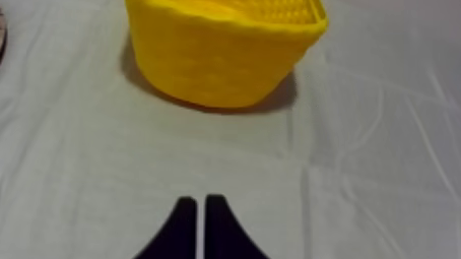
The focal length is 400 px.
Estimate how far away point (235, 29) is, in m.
0.291
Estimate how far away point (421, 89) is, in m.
0.502
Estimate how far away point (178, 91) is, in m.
0.358
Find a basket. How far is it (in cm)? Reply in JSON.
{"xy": [220, 24], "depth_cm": 28.7}
